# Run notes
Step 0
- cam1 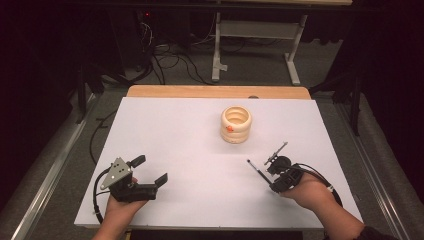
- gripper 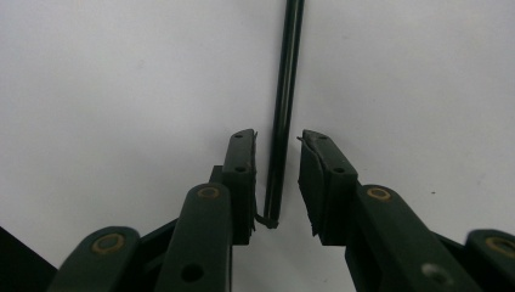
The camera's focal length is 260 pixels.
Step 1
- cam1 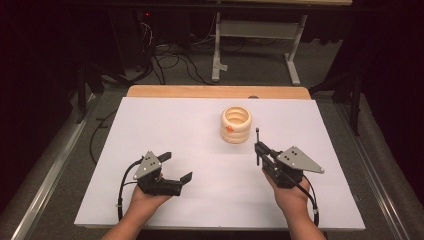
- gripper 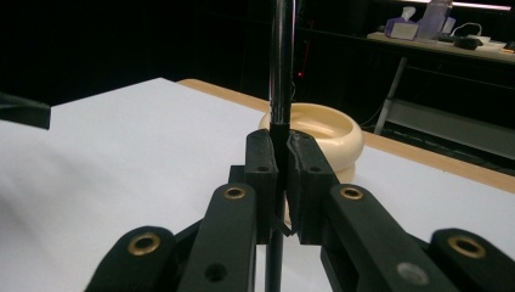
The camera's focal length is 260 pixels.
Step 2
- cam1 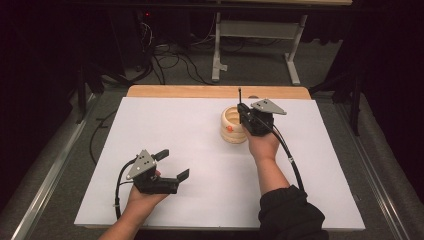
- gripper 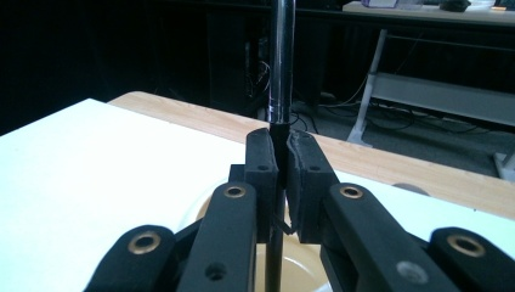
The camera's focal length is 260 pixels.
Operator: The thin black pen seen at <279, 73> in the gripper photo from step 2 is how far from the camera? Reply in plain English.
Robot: Roughly 3.9 inches from the viewpoint.
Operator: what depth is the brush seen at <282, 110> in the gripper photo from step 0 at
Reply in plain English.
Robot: 4.5 inches, roughly.
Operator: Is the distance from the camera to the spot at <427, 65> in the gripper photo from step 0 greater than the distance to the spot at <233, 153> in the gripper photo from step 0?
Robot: yes
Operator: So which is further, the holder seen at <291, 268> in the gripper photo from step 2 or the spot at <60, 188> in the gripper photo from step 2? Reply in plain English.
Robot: The spot at <60, 188> in the gripper photo from step 2 is the more distant one.
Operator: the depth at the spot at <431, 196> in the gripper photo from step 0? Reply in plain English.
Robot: That's 5.0 inches.
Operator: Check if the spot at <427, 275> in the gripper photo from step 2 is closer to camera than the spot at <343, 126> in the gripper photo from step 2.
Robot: yes
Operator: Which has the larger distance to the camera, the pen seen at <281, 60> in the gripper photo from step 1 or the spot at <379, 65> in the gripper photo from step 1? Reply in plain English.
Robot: The spot at <379, 65> in the gripper photo from step 1 sits farther back.
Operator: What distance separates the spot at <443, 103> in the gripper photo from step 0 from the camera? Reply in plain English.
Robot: It's roughly 4.7 inches from the lens.
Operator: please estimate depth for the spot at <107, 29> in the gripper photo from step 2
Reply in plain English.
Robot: Its depth is about 45.9 inches.
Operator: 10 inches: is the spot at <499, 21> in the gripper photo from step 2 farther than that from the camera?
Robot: yes
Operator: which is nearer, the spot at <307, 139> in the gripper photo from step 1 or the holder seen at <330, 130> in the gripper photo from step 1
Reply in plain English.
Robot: The spot at <307, 139> in the gripper photo from step 1, I think.
